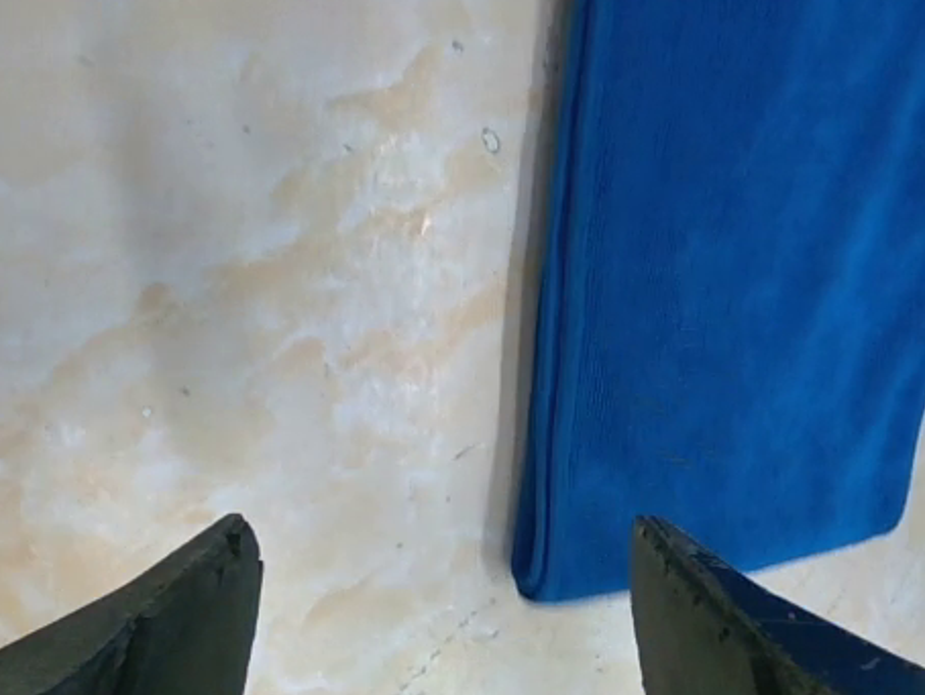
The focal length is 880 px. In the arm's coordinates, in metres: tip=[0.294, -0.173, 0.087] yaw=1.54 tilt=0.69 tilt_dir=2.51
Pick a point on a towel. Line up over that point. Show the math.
Towel: pixel (791, 60)
Where the gripper would land: (311, 418)
Offset right in the image ~ 0.134 m
Offset up in the image ~ 0.086 m
Image right, in the arm's axes = (cos(yaw), sin(yaw)) = (cos(1.54), sin(1.54)) = (0.031, 1.000)
Image up, in the arm's axes = (-sin(yaw), cos(yaw)) = (-1.000, 0.031)
Move = offset right * image right + offset up * image up = 0.134 * (0.031, 1.000) + 0.086 * (-1.000, 0.031) = (-0.082, 0.137) m
Goal = tip + move = (0.294, -0.173) + (-0.082, 0.137) = (0.212, -0.036) m
Distance to move = sqrt((-0.082)**2 + 0.137**2) = 0.160 m
Already lined up (within 0.02 m)? 0.160 >= 0.02, so no
